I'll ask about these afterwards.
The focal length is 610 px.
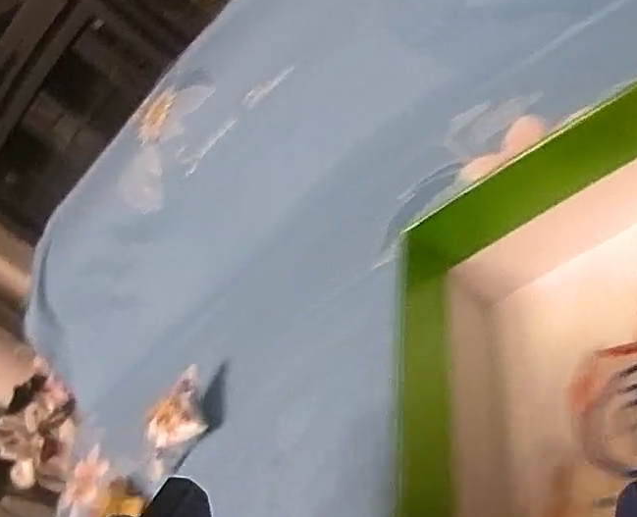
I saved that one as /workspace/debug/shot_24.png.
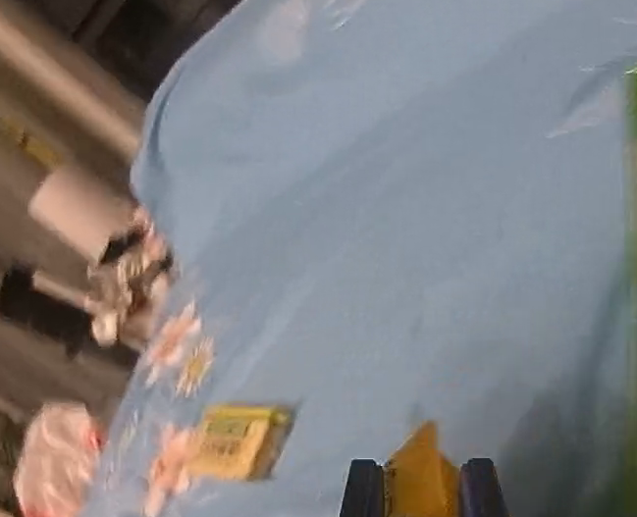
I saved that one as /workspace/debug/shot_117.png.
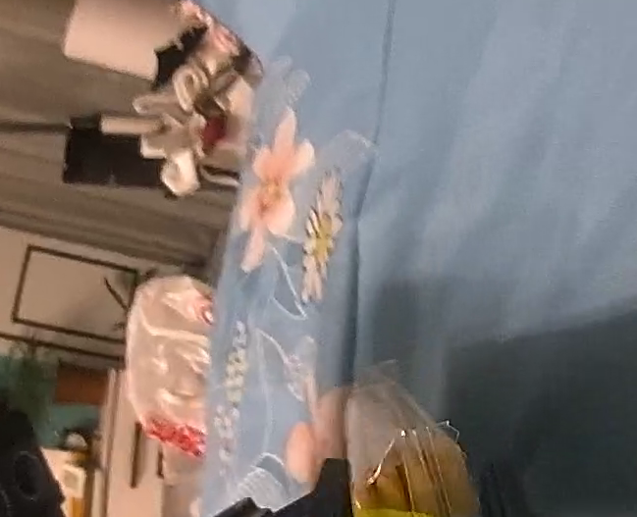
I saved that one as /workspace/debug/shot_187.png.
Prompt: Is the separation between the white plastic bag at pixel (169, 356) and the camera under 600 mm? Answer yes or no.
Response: No

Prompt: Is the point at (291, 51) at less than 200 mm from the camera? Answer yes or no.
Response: No

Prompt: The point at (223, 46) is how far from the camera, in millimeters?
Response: 588 mm.

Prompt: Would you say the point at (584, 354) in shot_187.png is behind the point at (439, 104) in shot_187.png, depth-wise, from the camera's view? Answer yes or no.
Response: No

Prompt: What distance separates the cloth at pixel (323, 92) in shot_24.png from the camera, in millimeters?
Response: Estimated at 592 mm.

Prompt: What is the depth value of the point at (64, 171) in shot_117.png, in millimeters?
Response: 1287 mm, roughly.

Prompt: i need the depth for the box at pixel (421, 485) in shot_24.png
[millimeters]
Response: I'd say 204 mm.

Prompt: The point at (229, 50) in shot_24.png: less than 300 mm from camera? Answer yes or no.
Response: No

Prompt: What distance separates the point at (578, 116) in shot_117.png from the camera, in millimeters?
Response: Roughly 366 mm.

